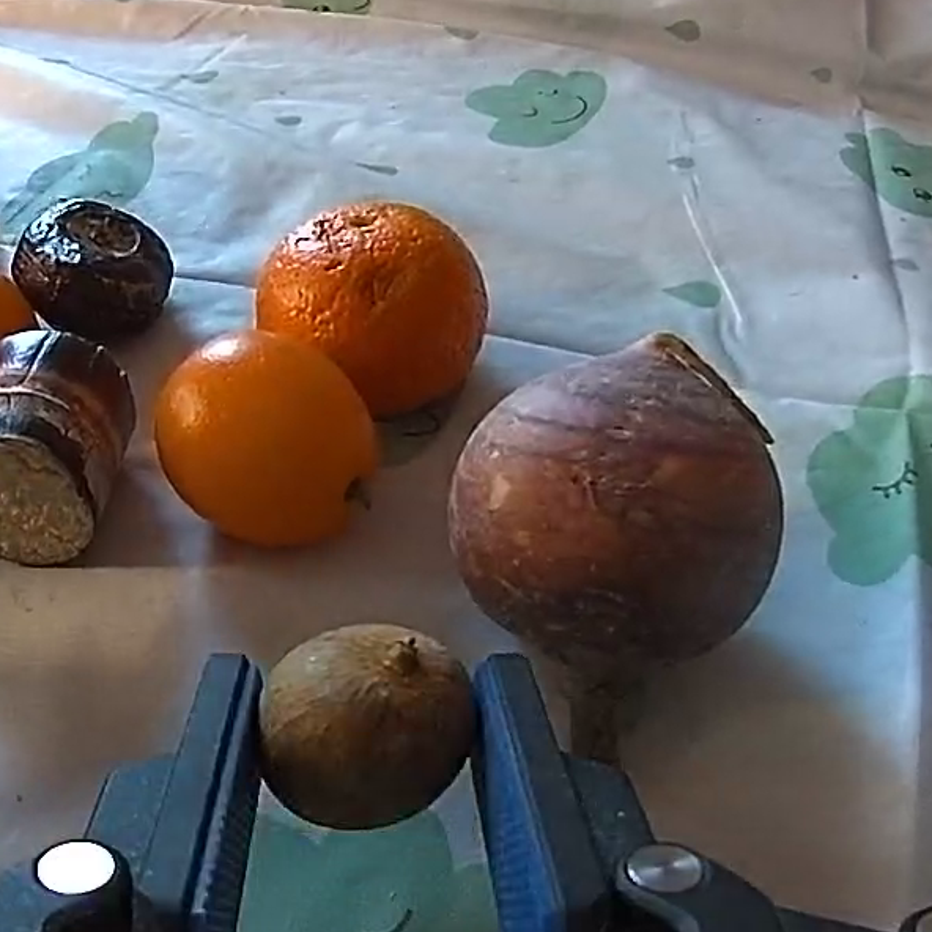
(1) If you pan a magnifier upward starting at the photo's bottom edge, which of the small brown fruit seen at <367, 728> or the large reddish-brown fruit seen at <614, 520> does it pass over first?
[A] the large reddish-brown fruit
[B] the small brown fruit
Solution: B
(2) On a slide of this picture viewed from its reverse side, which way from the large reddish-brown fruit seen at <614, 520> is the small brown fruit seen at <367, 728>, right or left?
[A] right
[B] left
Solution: A
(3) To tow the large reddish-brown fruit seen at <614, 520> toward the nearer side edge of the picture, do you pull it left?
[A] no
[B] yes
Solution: A
